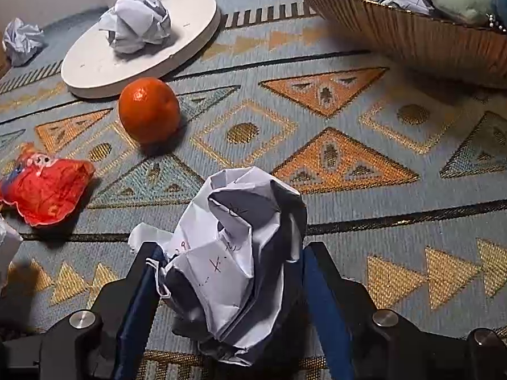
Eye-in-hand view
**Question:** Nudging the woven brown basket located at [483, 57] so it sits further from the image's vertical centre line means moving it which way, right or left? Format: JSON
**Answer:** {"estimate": "right"}

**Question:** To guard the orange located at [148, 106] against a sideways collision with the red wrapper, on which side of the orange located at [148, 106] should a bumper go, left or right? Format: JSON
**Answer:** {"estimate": "left"}

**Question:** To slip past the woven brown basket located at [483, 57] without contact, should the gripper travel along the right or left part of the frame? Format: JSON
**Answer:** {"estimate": "left"}

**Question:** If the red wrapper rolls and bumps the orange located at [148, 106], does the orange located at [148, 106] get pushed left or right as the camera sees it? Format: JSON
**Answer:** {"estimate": "right"}

